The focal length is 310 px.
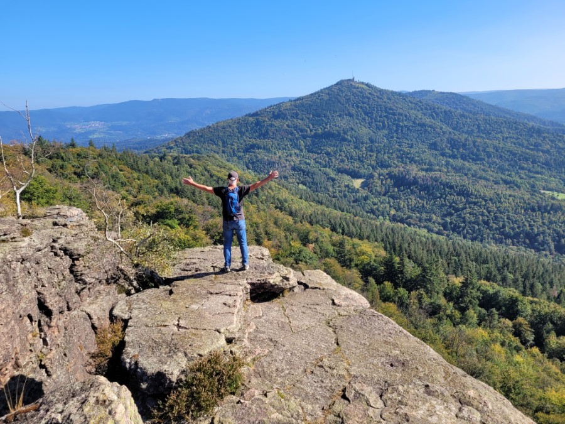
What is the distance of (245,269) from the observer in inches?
481

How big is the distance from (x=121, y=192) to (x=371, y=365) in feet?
169

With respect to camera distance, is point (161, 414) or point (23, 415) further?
point (161, 414)

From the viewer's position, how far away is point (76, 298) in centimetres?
878

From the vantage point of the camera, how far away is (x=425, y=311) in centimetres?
5766

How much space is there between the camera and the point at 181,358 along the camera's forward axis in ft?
25.1

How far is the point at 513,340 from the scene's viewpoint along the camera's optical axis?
190 ft

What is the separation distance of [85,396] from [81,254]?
4647mm

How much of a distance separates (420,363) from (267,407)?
4.77m

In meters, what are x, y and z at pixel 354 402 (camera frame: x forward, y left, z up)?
(7.76, -1.77, -4.71)

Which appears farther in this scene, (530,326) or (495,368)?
(530,326)

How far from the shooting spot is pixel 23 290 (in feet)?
23.7

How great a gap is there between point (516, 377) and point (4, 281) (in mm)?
44972

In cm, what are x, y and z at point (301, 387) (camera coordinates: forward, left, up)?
(808, -49, -451)

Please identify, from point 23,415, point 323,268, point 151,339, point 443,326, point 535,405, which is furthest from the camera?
point 323,268

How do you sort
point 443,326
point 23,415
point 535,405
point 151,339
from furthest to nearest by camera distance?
point 443,326, point 535,405, point 151,339, point 23,415

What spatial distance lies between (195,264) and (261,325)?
13.7ft

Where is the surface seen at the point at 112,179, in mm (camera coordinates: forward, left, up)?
(63000, 34142, 6539)

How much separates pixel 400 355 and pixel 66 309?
31.2 ft

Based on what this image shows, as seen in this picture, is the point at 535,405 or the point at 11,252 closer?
the point at 11,252

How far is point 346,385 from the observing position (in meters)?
8.28

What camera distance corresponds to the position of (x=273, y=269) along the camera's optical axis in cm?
1254

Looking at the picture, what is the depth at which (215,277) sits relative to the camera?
11656 mm
